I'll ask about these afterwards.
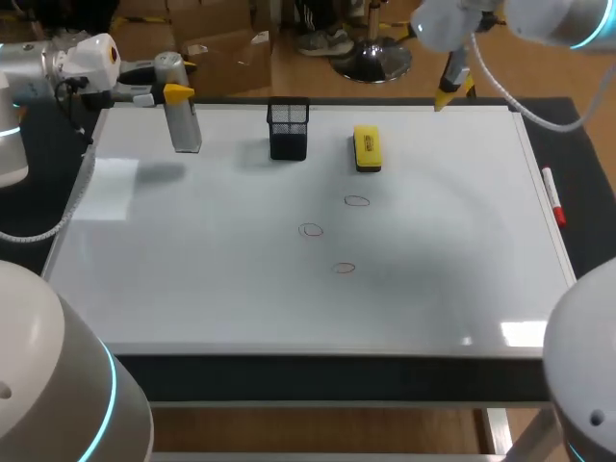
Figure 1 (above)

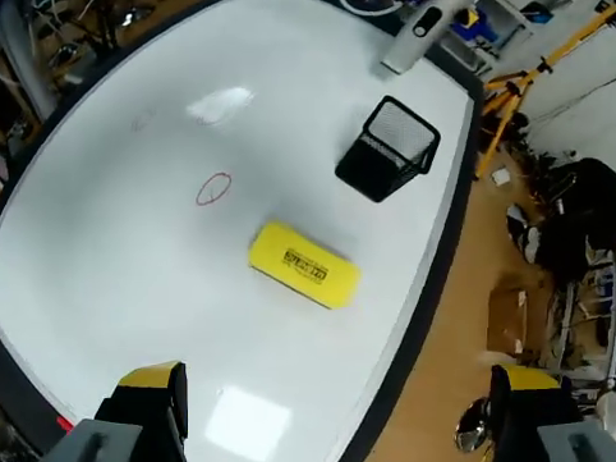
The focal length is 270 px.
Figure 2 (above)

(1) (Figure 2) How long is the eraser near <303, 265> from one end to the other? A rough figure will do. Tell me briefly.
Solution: My estimate is 11 centimeters.
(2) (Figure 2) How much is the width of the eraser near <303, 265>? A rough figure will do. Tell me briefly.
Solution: About 5 centimeters across.
